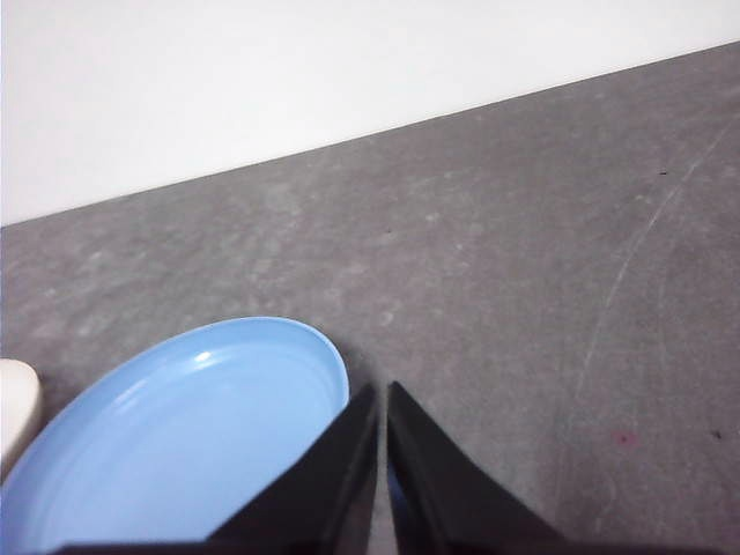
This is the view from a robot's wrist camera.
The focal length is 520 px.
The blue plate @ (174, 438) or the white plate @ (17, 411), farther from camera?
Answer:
the white plate
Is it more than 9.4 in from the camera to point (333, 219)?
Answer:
yes
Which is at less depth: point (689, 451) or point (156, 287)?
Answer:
point (689, 451)
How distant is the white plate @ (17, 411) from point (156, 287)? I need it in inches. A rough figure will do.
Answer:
approx. 7 in
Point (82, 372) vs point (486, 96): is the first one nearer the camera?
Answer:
yes
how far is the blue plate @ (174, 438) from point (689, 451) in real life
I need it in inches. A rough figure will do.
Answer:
approx. 11 in
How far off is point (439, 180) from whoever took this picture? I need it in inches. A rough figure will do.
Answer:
approx. 21 in
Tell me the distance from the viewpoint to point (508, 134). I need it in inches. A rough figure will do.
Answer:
approx. 23 in
